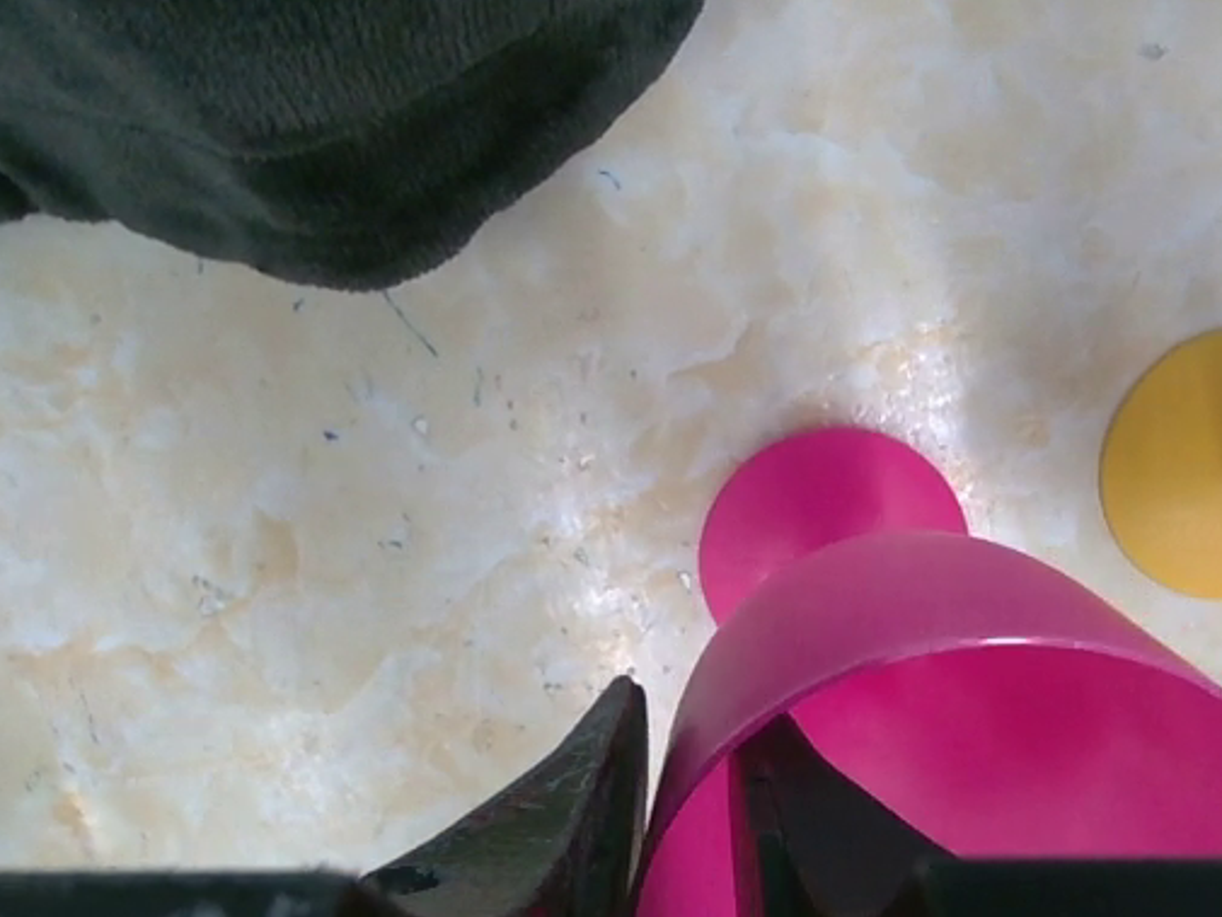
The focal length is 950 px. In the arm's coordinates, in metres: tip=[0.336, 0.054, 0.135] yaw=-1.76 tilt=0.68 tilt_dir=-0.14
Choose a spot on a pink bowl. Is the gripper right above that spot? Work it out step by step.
Pink bowl: pixel (966, 681)
Going straight down, the gripper lands at: (692, 695)
Offset right in the picture ≈ 0.051 m
Offset up in the picture ≈ -0.007 m
Picture right, in the arm's axes = (cos(yaw), sin(yaw)) = (cos(-1.76), sin(-1.76)) = (-0.188, -0.982)
Picture up, in the arm's axes = (-sin(yaw), cos(yaw)) = (0.982, -0.188)
Move = offset right × picture right + offset up × picture up = 0.051 × (-0.188, -0.982) + (-0.007) × (0.982, -0.188) = (-0.016, -0.049) m
New position = tip + move = (0.336, 0.054) + (-0.016, -0.049) = (0.320, 0.005) m
Distance to move = √((-0.016)² + (-0.049)²) = 0.052 m
Lined up (within 0.02 m)? 0.052 ≥ 0.02, so no
